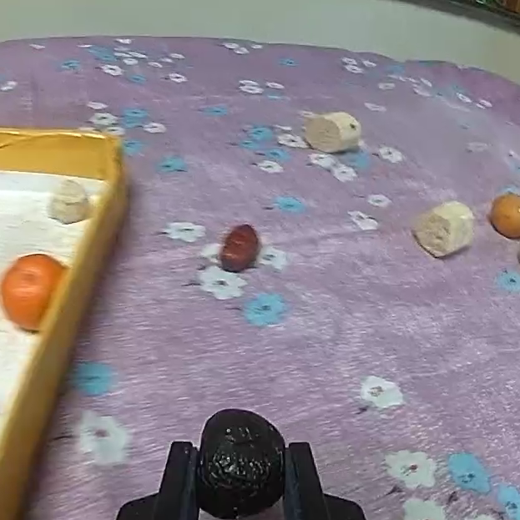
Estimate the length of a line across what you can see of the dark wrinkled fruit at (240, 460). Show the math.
Actual size ≈ 2.5 cm
Edge pixels: (239, 517), (241, 410)
Size in the image = √((241 − 239)² + (517 − 410)²) = 107 px
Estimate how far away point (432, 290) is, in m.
0.271
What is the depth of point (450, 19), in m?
1.117
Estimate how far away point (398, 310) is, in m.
0.254
